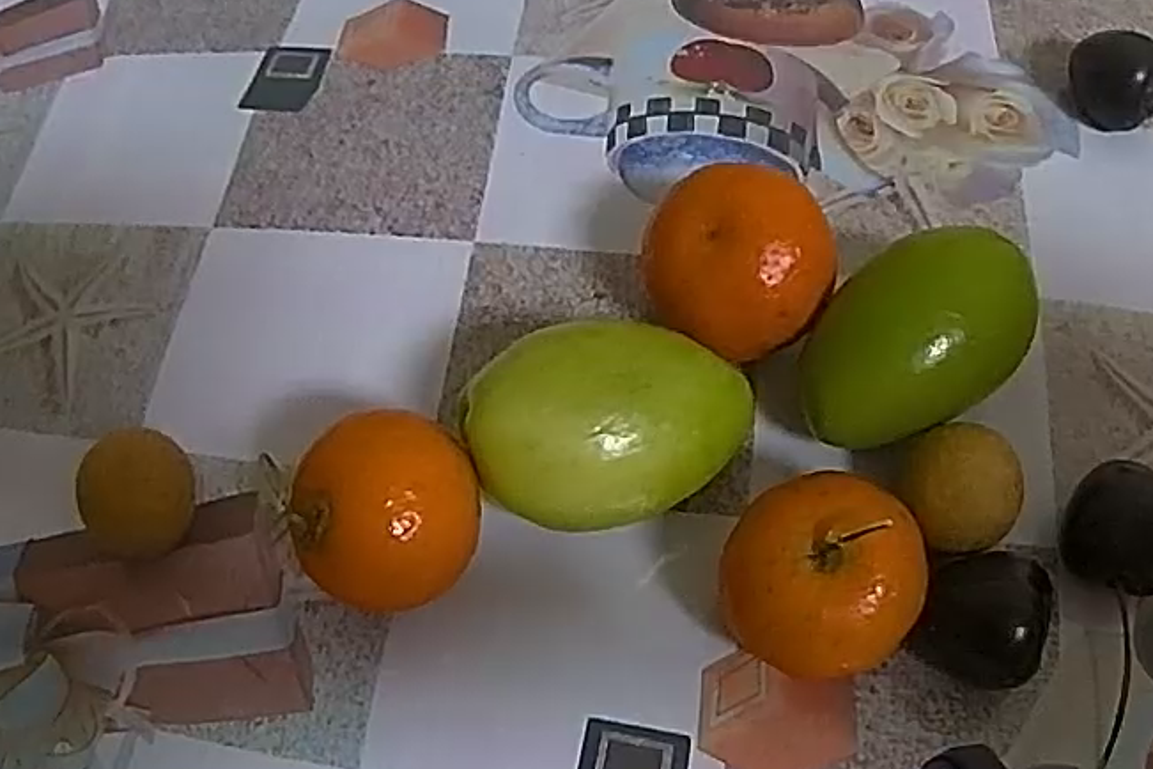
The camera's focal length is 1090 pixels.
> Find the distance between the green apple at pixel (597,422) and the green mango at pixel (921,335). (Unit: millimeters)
approx. 65 mm
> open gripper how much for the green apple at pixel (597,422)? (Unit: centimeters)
approx. 3.7 cm
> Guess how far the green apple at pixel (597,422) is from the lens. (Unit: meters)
approx. 0.188 m
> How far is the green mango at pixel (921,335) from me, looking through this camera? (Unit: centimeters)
approx. 19.0 cm
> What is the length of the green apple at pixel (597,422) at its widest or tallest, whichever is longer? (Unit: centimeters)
approx. 5.4 cm
